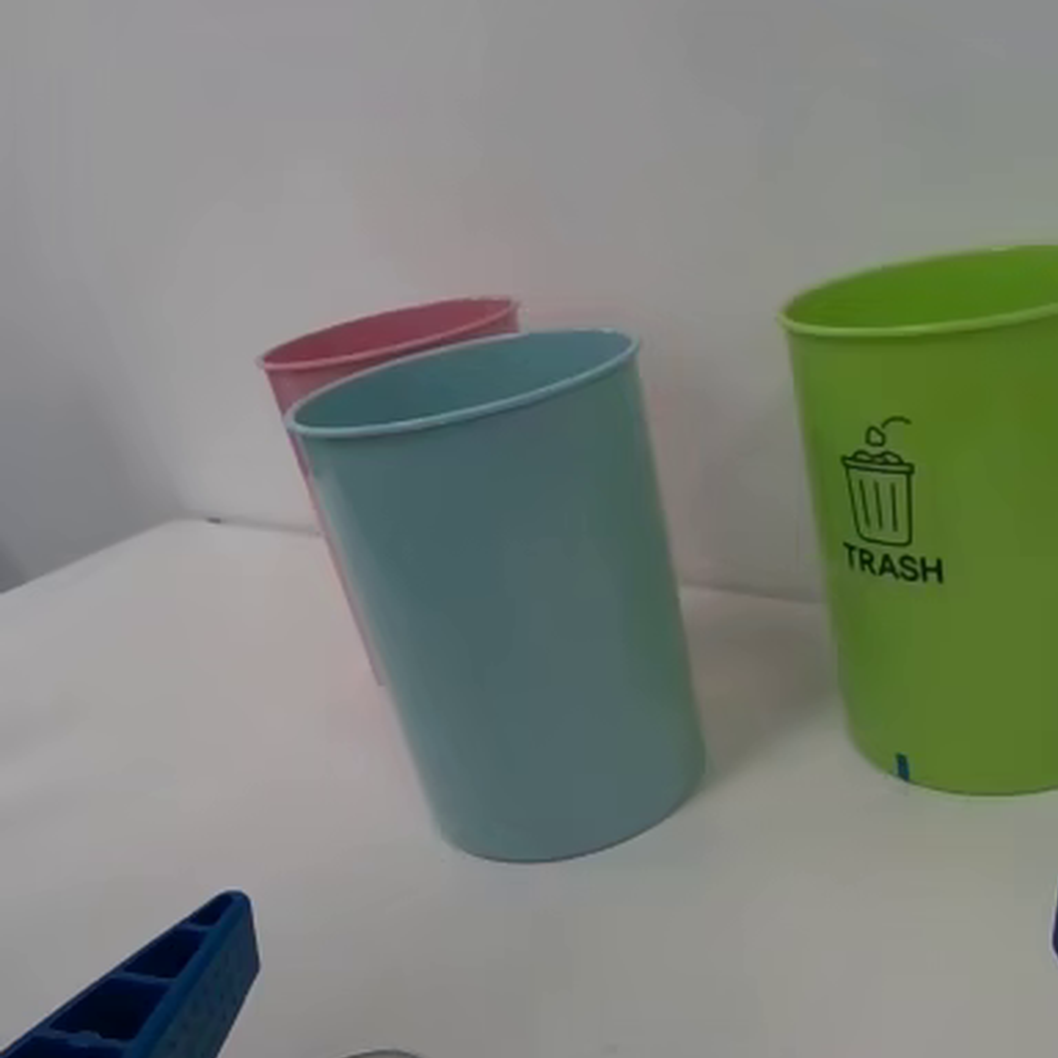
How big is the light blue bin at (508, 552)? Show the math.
Physical span ≈ 26.5 cm
Opposite edges: (455, 348), (541, 859)
Apparent span = sqrt((541 - 455)^2 + (859 - 348)^2) = 518 px
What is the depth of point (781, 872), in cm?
48.1
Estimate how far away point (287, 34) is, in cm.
77.6
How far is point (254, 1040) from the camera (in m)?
0.45
